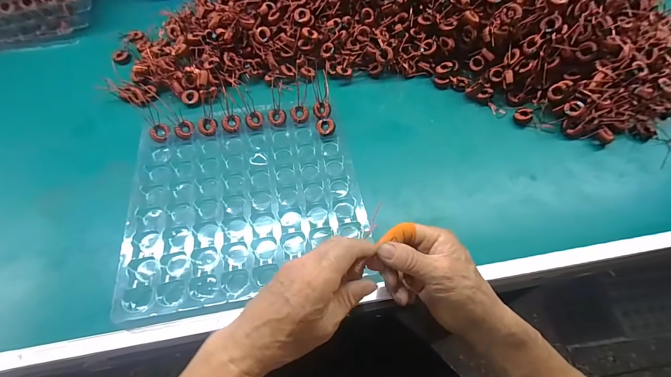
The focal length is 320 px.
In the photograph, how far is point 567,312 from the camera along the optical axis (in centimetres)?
89.3

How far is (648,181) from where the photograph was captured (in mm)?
437

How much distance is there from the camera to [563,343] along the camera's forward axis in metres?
0.957

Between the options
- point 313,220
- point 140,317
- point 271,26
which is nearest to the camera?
point 140,317

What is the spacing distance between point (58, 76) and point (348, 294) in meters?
0.626

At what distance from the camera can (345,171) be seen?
0.435m

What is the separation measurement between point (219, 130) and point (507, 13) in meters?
0.445

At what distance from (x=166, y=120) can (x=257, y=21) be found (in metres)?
0.216

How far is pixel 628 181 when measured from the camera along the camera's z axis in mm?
431

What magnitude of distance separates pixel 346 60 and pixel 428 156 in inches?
8.50

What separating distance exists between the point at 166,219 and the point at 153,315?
11.6 cm

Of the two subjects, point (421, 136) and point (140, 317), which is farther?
point (421, 136)

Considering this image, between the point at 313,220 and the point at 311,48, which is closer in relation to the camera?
the point at 313,220

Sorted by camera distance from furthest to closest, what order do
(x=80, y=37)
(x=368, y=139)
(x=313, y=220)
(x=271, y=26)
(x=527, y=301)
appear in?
1. (x=527, y=301)
2. (x=80, y=37)
3. (x=271, y=26)
4. (x=368, y=139)
5. (x=313, y=220)

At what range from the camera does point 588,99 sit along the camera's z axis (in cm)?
45.9

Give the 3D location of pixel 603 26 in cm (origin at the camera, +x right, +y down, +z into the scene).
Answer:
(37.1, -22.5, 45.0)

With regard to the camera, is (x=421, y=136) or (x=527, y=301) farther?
(x=527, y=301)

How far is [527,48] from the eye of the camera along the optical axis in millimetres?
478

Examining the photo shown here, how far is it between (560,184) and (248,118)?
445 millimetres

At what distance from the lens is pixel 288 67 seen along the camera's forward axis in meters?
0.533

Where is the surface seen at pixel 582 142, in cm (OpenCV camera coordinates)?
(36.2, -6.8, 47.5)

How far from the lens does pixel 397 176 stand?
449mm

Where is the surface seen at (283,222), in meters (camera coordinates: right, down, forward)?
(-0.065, 0.042, 0.404)
